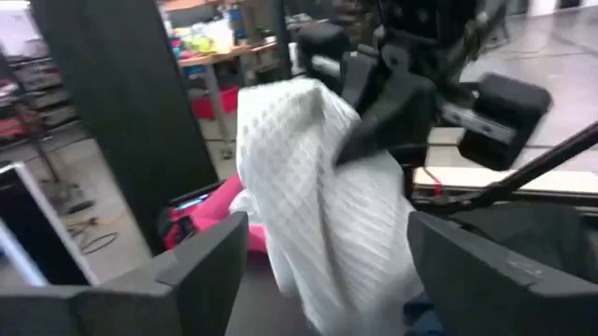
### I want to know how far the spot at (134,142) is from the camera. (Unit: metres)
1.565 m.

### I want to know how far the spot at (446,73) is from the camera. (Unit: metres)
0.213 m.

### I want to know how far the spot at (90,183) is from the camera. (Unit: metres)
3.116 m.

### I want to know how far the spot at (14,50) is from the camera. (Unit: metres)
3.924 m.

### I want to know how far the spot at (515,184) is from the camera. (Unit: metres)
0.500 m.

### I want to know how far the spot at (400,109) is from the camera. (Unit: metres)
0.202 m.

